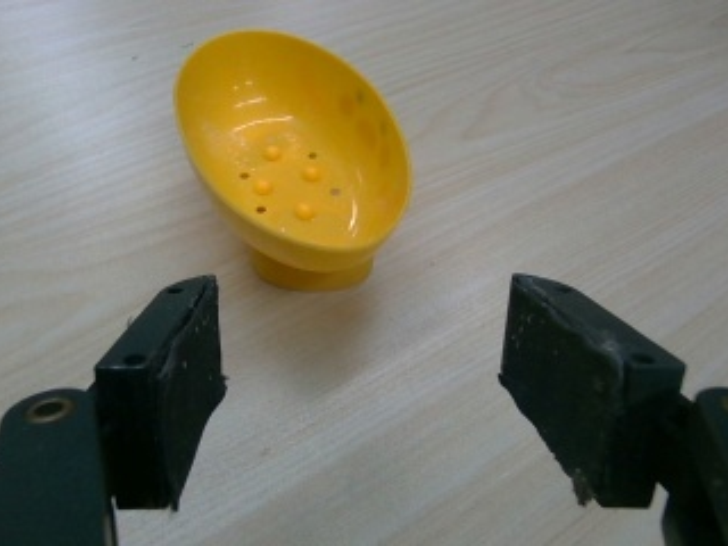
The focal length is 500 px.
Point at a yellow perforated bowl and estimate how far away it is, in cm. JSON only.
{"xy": [287, 126], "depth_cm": 21.8}
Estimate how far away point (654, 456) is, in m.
0.070
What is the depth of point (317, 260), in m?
0.161
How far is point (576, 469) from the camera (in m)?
0.077
